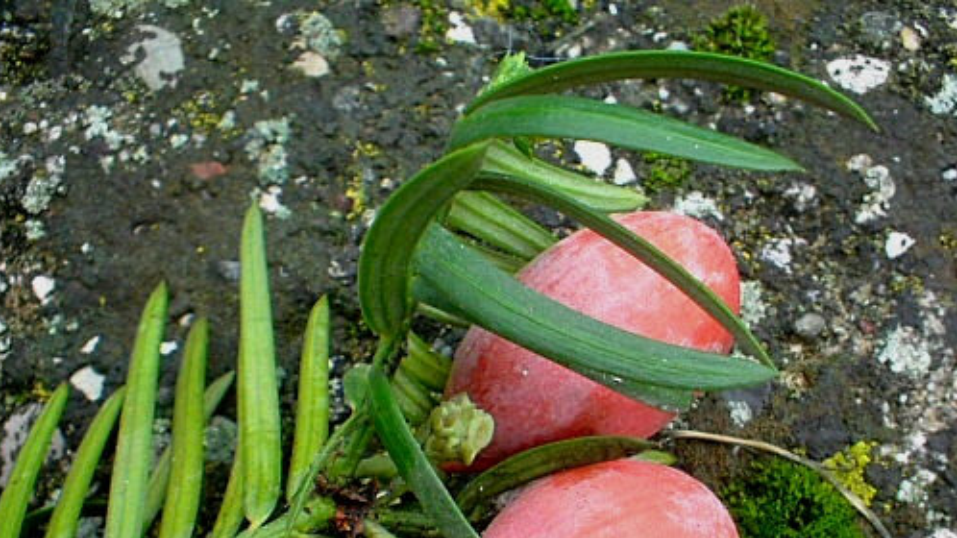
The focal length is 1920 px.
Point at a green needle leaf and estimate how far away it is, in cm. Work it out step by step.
Pixel: (675, 70)
Endpoints: (483, 93), (871, 120)
Span in pixels = sqrt((871 - 483)^2 + (120 - 93)^2) = 389 px
Real span: about 2.7 cm
Depth = focal length * real span / span in pixels = 1920 * 2.7 / 389 = 13.3 cm
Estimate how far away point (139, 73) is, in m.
0.185
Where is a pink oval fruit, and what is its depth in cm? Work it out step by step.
Pixel: (612, 300)
Endpoints: (473, 465), (719, 235)
Span in pixels = sqrt((719 - 473)^2 + (465 - 235)^2) = 337 px
Real span: about 2.6 cm
Depth = focal length * real span / span in pixels = 1920 * 2.6 / 337 = 14.8 cm
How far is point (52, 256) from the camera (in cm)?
17.9
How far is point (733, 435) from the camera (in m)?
0.171
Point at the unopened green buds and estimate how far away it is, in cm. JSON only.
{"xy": [458, 431], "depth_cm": 14.5}
